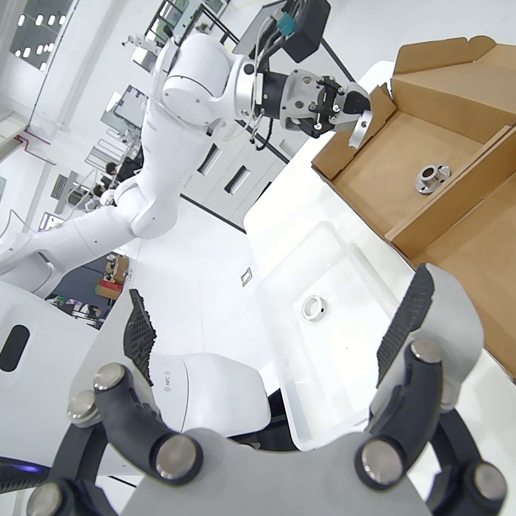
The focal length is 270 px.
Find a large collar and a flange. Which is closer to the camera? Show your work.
Large collar: pixel (360, 129), depth ≈ 35.8 cm
Flange: pixel (432, 178), depth ≈ 42.5 cm
Compare the depths: 35.8 < 42.5
Closer to the camera: large collar
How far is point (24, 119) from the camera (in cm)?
484.2
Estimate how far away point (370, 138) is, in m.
0.593
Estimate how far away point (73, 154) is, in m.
5.309
